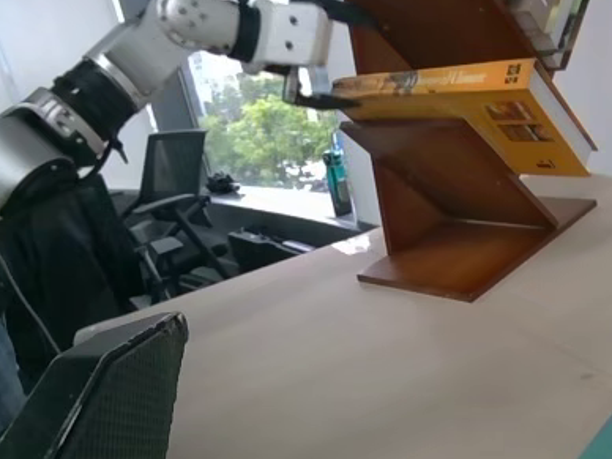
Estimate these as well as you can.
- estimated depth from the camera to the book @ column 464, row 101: 21.0 inches
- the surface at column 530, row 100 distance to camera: 19.4 inches
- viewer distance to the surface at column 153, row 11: 20.4 inches
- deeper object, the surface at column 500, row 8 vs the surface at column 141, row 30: The surface at column 500, row 8
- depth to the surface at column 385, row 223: 29.5 inches
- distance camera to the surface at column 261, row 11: 21.1 inches
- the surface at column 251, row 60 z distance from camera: 21.5 inches
